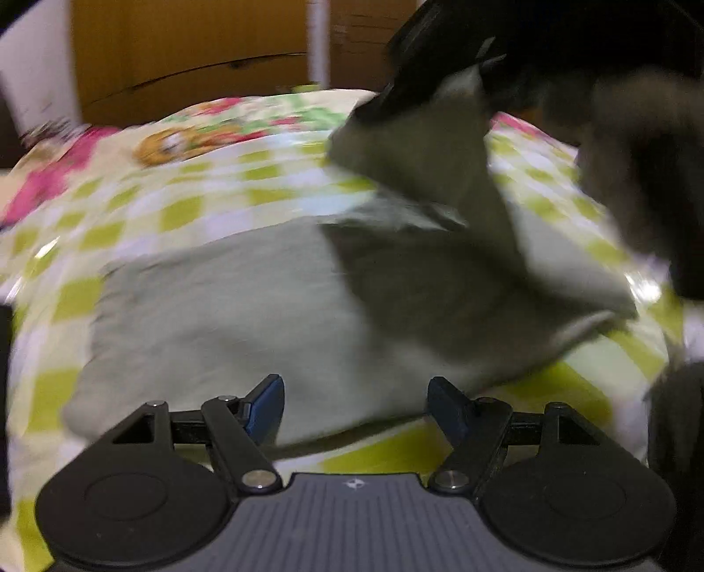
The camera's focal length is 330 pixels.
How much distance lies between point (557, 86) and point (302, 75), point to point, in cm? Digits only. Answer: 235.0
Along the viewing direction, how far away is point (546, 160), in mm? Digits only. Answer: 527
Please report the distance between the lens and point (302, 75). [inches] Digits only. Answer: 73.0
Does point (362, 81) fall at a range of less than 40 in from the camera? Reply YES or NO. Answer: NO
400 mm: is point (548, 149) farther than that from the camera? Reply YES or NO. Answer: YES
